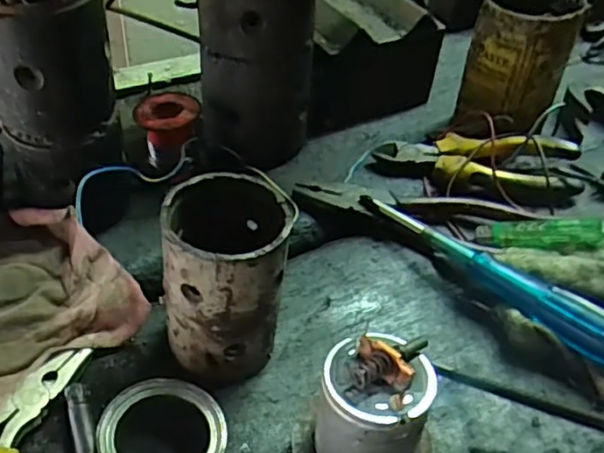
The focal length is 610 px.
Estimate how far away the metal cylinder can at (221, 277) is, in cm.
35.6
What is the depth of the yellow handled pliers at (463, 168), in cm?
48.3
